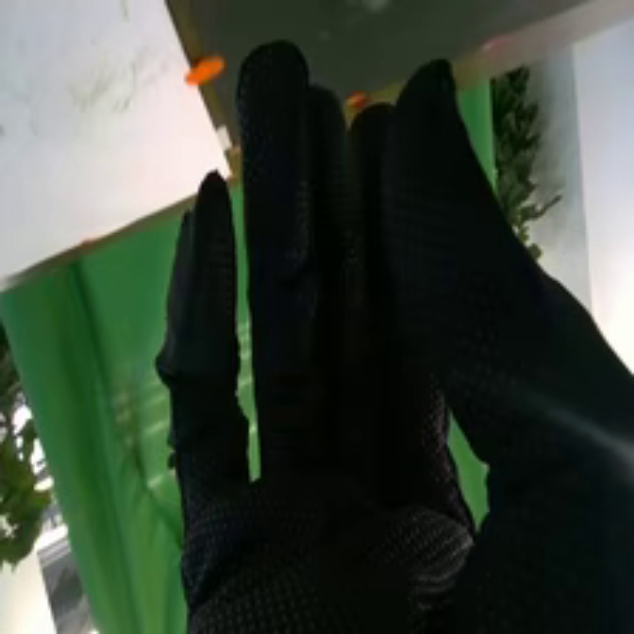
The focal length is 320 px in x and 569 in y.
[request] Roughly how far is the surface at <168, 151> from the surface at <482, 128> in the actual scene? Use mm.
[reply] ~1447 millimeters.
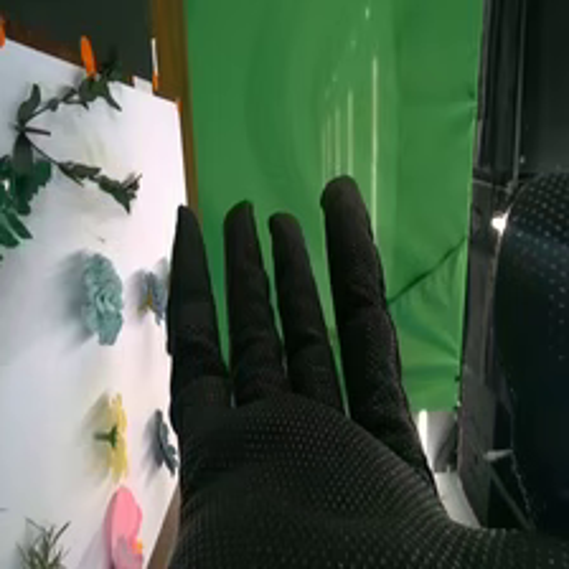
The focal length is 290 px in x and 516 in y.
[request] Roughly how far is the surface at <62, 156> from the surface at <97, 400> in the actual scene? Use mm.
[reply] ~122 millimeters.
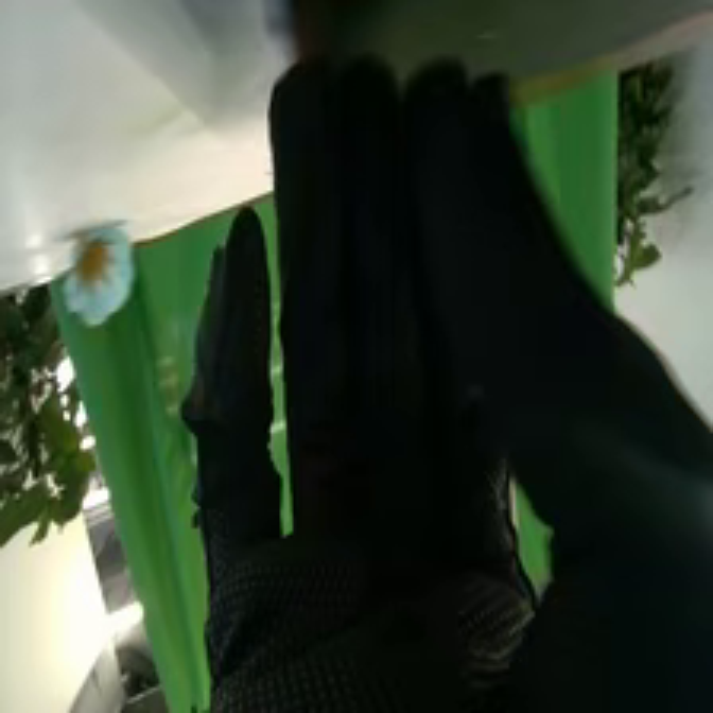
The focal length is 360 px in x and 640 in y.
[request] Roughly how far is the surface at <157, 170> from the surface at <116, 112> in the actual scene? Use mm.
[reply] ~61 millimeters.
